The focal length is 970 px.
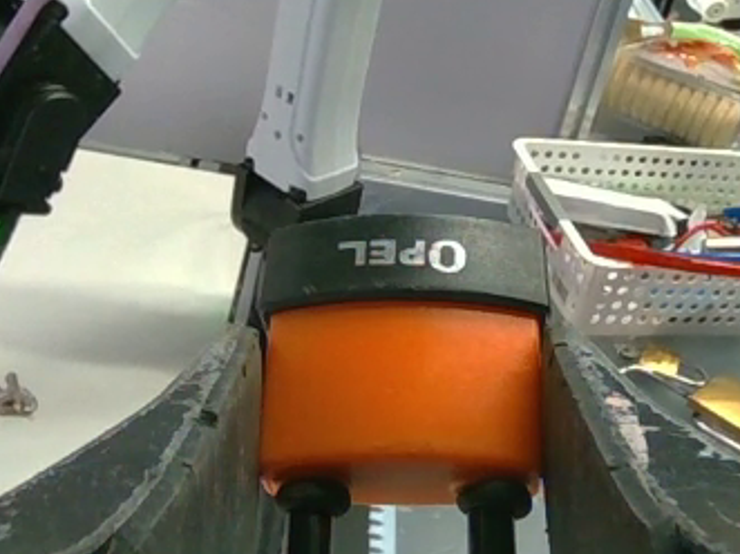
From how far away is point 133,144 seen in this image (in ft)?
3.353

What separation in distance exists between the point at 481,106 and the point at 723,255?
0.316 meters

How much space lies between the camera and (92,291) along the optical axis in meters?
0.761

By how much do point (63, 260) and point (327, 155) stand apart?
27.3 centimetres

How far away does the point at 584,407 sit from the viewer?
108 mm

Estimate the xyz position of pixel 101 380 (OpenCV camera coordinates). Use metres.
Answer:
(-0.185, 0.071, 0.684)

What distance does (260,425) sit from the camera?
0.136 m

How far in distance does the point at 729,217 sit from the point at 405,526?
55.5 cm

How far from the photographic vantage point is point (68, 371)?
68.3 centimetres

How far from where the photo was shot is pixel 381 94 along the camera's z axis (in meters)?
0.980

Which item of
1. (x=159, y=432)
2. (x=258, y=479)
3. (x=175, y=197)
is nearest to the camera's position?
(x=159, y=432)

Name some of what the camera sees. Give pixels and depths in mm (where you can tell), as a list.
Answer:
- white basket [696, 249]
- orange padlock [403, 392]: 140 mm

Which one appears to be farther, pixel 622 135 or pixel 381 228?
pixel 622 135

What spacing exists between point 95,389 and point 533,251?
56.9cm

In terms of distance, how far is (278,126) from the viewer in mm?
632

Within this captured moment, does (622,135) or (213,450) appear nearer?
(213,450)

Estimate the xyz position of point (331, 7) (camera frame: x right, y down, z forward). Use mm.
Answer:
(-22, -161, 570)

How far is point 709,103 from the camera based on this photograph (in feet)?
3.531
